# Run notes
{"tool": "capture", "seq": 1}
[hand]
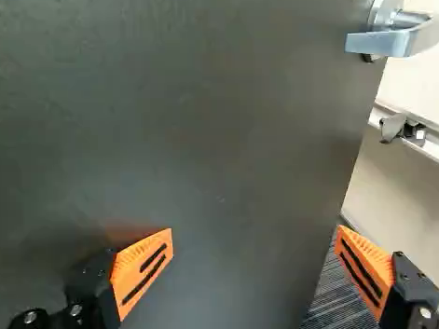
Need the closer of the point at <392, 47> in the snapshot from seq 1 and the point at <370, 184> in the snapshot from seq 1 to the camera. Should be the point at <392, 47> in the snapshot from seq 1.
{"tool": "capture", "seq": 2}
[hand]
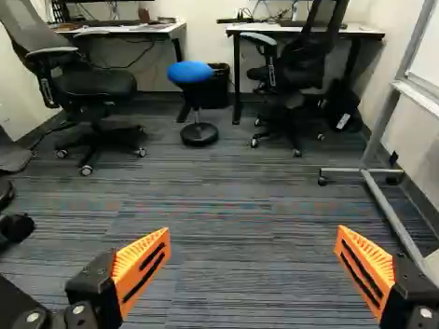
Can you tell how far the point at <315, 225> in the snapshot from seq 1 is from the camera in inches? Approximately 16.4 inches.
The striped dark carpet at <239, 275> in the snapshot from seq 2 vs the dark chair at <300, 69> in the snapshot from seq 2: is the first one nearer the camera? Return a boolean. true
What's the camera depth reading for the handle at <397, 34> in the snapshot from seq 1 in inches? 7.3 inches, roughly.
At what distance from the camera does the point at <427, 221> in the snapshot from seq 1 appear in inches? 29.0 inches.
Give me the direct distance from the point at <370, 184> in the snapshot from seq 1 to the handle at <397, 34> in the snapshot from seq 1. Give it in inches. 40.1 inches
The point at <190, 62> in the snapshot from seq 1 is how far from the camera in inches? Somewhere near 5.8 inches.
